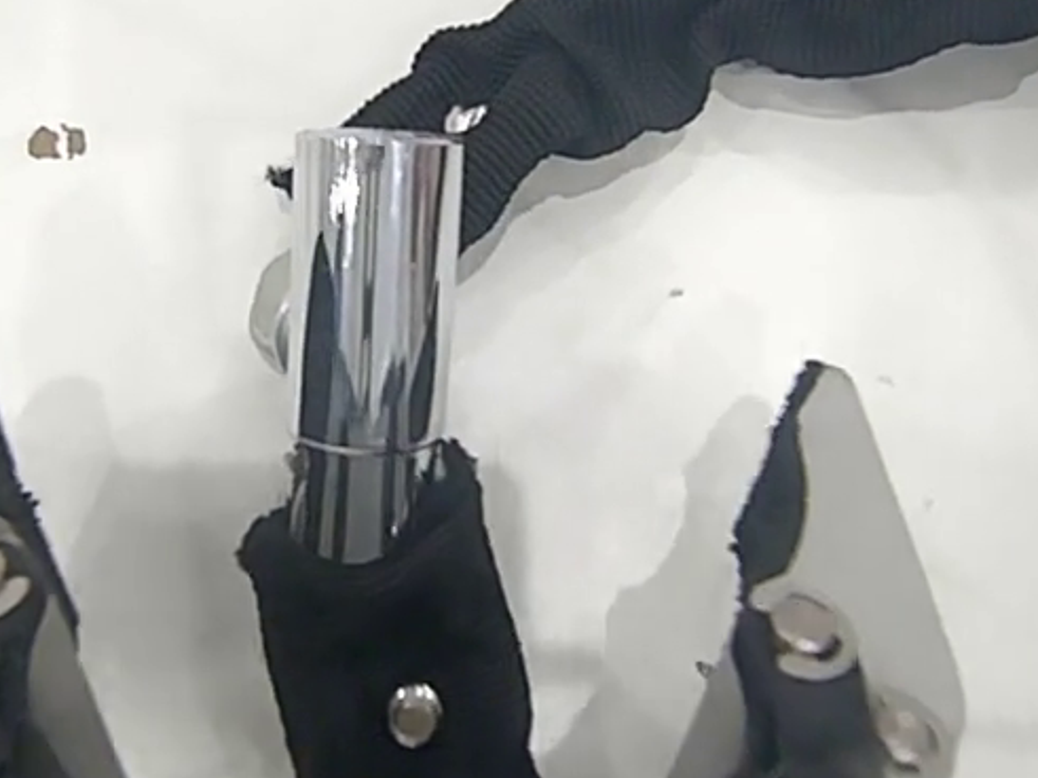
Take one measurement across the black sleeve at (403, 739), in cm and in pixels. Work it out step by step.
True size ≈ 2.8 cm
Edges: (295, 770), (529, 705)
Apparent size = √((529 - 295)² + (770 - 705)²) = 243 px
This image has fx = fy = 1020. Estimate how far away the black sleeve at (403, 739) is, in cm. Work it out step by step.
Depth = focal length · true size / apparent size = 1020 · 2.8 / 243 = 11.8 cm
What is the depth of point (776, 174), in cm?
15.0
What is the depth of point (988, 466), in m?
0.138
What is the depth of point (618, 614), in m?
0.137
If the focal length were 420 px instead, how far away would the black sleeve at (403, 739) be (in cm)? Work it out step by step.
Depth = focal length · true size / apparent size = 420 · 2.8 / 243 = 4.8 cm
